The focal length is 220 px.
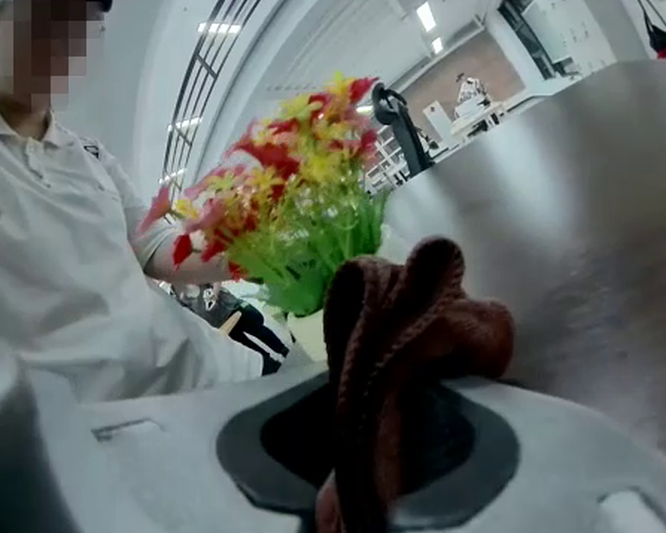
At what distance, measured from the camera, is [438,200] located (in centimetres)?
36.8

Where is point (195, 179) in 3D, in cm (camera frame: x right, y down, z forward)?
(-246.8, -148.2, 363.9)

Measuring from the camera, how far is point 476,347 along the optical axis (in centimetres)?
7.4

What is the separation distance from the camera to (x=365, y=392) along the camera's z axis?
0.083 m

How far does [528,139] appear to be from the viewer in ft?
0.879

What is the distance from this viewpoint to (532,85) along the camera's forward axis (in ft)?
10.257

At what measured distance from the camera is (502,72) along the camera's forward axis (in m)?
3.359

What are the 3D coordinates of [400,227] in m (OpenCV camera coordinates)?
(0.125, -0.074, 0.406)

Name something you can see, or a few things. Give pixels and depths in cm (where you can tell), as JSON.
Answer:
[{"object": "bunched brown cloth", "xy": [401, 322], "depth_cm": 8.0}, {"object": "cream pot", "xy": [306, 331]}]

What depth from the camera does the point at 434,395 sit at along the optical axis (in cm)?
7.8

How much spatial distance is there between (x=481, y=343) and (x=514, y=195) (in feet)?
0.770

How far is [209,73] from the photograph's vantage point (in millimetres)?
2377
